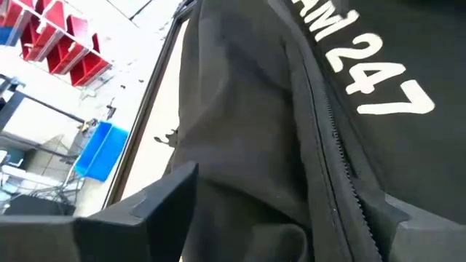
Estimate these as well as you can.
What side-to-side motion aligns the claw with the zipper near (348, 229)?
Right by 2.8 cm
